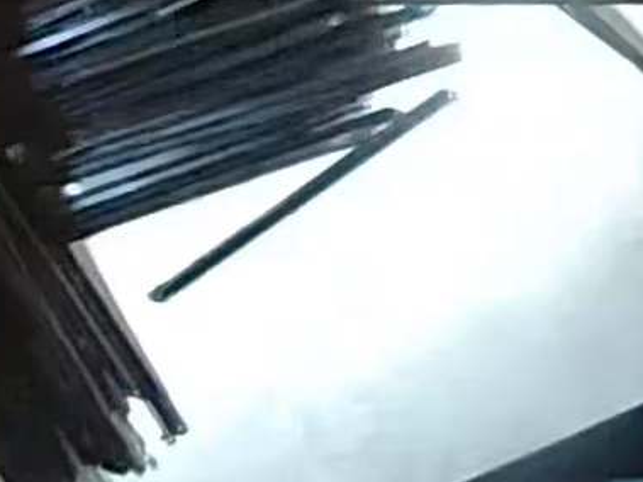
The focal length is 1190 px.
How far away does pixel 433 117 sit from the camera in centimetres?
33.6

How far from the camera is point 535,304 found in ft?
1.107

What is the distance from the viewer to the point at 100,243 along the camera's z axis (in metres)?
0.337

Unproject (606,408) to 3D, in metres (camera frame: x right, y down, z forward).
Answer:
(0.081, 0.048, 0.335)

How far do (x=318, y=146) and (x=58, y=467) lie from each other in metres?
0.112

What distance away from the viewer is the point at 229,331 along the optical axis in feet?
1.112

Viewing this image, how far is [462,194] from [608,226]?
4.3cm

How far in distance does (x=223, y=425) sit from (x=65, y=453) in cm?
4.3

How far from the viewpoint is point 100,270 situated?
0.335 meters

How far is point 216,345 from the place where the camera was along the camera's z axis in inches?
13.33

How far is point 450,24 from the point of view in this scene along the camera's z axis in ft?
1.094

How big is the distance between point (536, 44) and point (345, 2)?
55 millimetres

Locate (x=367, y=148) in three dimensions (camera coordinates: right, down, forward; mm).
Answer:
(13, -26, 337)

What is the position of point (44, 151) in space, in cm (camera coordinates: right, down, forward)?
(-7.5, -2.5, 33.5)

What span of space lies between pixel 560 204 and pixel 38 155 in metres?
0.146

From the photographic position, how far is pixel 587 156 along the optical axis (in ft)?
1.096

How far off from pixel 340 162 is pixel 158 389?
81mm

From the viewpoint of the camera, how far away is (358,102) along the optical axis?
0.334 m
